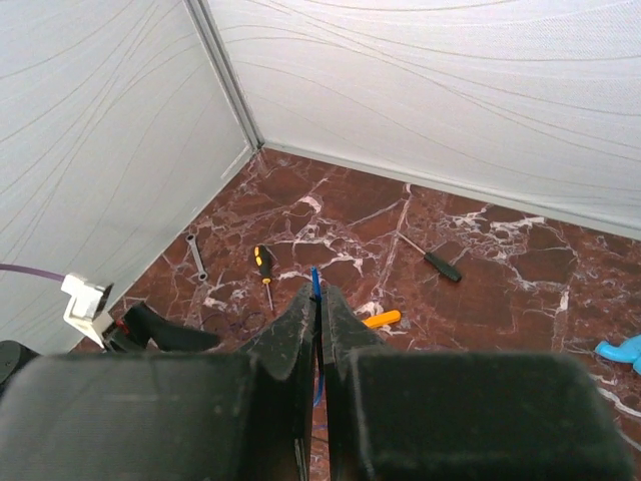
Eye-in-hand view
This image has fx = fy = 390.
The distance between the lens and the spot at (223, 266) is 78.4 centimeters.
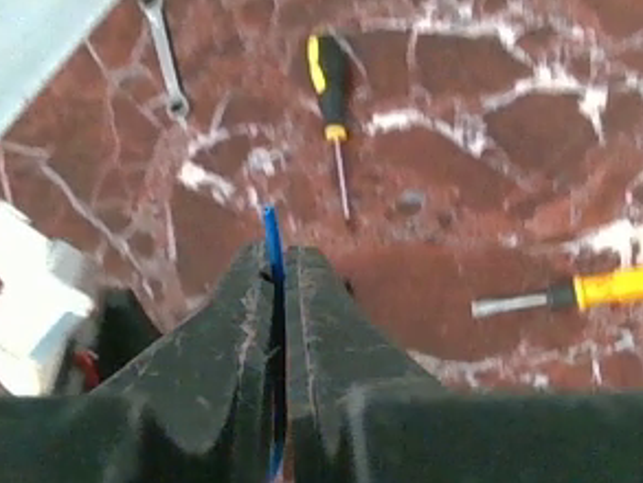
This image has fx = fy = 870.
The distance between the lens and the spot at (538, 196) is 54.3 centimeters.
